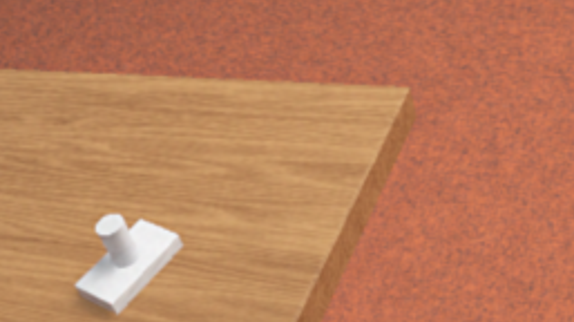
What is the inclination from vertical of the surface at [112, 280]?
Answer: approximately 89°
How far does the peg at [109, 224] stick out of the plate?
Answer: approximately 1.2 inches
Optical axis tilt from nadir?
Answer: approximately 51°
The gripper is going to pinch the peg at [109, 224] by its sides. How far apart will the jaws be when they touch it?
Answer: approximately 0.7 inches
